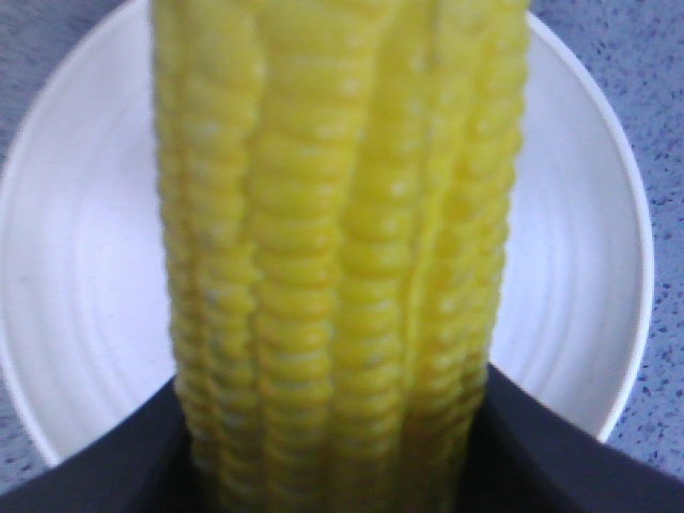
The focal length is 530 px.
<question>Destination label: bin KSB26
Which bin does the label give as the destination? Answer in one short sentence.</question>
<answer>The label gives bin KSB26 as the destination.</answer>
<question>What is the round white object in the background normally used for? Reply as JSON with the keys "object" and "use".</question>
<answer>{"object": "plate", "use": "serving or holding food"}</answer>
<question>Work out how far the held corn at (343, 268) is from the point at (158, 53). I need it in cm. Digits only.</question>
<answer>3.4</answer>
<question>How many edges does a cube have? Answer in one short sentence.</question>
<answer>A cube has 12 edges.</answer>
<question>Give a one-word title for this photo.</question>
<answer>Corn</answer>
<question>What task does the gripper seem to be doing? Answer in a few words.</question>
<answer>Holding food over a dish</answer>
